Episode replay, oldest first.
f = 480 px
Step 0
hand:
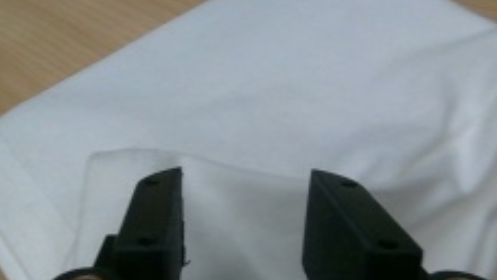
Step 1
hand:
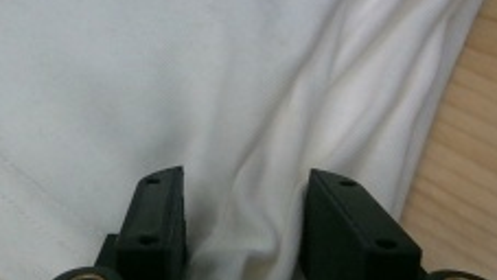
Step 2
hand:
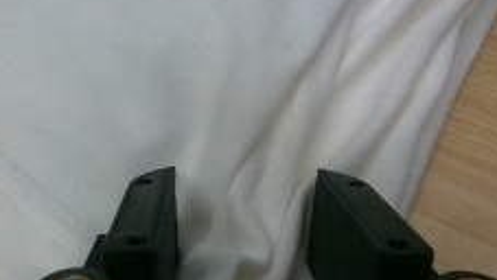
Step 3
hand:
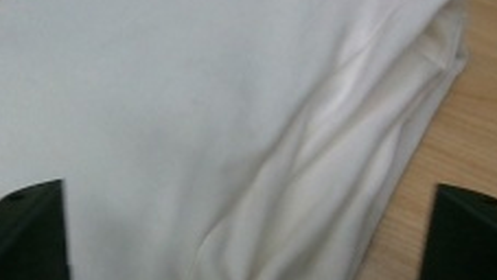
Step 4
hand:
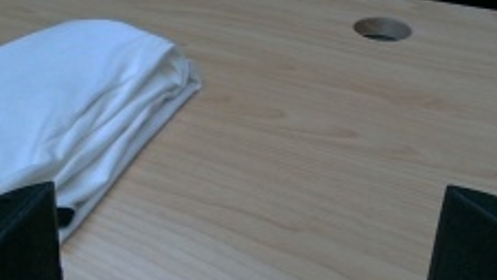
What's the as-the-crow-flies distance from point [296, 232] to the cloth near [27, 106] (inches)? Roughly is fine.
7 inches
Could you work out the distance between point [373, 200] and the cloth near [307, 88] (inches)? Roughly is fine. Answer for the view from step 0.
4 inches
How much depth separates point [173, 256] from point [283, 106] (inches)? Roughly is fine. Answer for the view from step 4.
4 inches
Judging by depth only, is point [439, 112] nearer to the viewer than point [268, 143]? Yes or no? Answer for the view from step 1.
No
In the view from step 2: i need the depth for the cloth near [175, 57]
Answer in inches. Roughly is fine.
5 inches
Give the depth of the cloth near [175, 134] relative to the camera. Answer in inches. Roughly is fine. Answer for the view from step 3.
5 inches
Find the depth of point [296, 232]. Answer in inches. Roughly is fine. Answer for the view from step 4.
10 inches
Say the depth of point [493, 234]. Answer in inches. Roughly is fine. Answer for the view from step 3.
3 inches
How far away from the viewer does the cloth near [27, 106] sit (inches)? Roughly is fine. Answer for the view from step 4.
11 inches
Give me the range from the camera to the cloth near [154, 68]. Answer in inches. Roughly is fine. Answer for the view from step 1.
5 inches
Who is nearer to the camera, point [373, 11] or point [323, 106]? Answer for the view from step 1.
Point [323, 106]
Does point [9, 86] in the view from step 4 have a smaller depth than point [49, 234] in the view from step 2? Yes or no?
No
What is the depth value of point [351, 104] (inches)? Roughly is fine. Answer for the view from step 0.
7 inches
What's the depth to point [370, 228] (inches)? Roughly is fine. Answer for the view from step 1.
3 inches
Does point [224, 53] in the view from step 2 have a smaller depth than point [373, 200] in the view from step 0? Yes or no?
No
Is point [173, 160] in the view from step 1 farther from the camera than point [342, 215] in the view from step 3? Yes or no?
No
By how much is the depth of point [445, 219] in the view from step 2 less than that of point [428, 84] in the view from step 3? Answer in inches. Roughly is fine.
2 inches
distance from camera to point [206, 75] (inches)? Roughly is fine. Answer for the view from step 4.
15 inches
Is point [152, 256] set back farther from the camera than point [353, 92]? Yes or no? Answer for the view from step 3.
No
